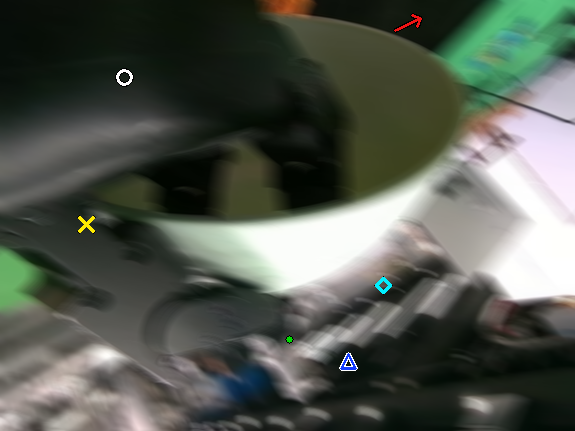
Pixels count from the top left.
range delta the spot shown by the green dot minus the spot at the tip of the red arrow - 1.45 metres
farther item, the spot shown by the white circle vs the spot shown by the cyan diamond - the spot shown by the cyan diamond
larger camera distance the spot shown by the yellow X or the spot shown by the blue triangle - the spot shown by the blue triangle
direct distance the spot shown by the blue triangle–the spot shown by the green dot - 3.97 metres
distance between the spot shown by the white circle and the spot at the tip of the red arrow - 0.71 metres
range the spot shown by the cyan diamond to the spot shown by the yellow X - 5.96 metres
